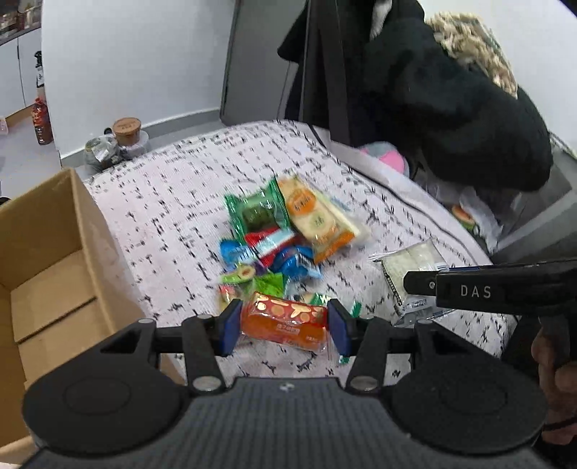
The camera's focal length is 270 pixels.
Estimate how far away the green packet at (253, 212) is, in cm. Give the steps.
Real size ≈ 5.5 cm
Endpoints: (230, 221), (283, 202)
Size in pixels = √((283 − 230)² + (221 − 202)²) = 56 px
Distance = focal length × real size ÷ size in pixels = 270 × 5.5 ÷ 56 = 26.5 cm
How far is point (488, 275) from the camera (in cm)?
9.9
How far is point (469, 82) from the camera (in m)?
0.31
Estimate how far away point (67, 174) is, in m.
0.17
